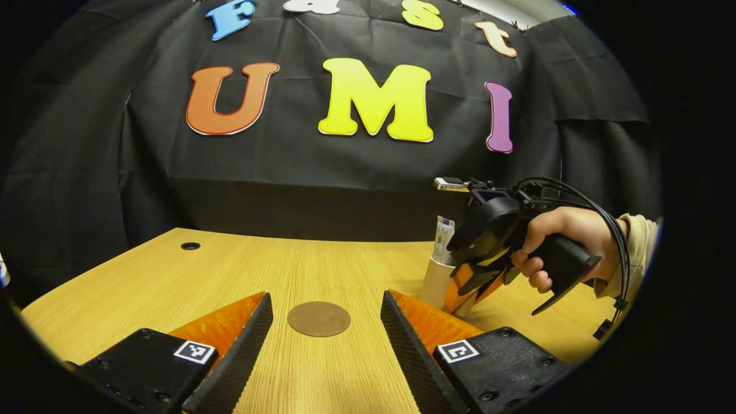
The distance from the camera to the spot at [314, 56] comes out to 546 millimeters.
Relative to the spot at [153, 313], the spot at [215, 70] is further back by 288 millimeters.
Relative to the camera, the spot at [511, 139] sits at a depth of 713 millimeters.
